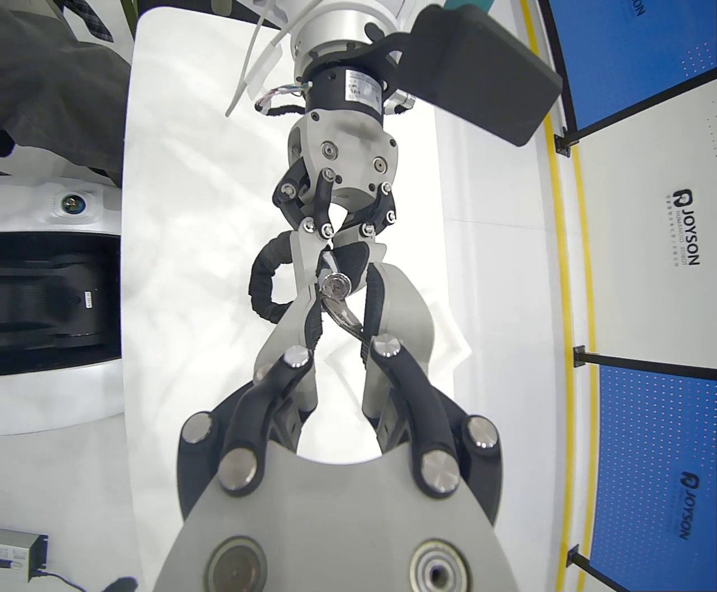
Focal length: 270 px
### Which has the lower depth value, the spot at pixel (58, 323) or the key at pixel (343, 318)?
The key at pixel (343, 318)

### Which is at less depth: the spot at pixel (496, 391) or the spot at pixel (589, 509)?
The spot at pixel (496, 391)

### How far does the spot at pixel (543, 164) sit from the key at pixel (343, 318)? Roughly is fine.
Approximately 2240 mm

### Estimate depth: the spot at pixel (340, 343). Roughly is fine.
Approximately 502 mm

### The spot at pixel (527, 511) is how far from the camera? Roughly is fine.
Approximately 1552 mm

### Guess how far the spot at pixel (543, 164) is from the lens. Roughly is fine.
Approximately 1726 mm

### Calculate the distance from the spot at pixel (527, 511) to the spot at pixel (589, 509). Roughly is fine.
Approximately 739 mm

